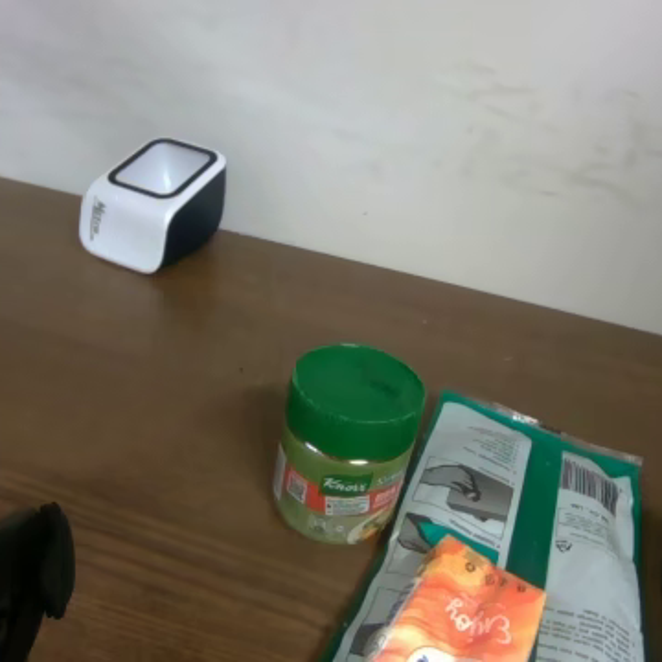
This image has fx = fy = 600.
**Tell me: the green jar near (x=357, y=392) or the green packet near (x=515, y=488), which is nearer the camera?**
green jar

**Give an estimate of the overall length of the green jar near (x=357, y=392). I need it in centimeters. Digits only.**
9.9

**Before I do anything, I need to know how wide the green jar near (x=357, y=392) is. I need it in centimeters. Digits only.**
6.0

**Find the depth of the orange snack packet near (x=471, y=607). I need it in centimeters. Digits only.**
23.9

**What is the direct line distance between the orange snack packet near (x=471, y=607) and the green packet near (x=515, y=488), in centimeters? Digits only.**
11.2

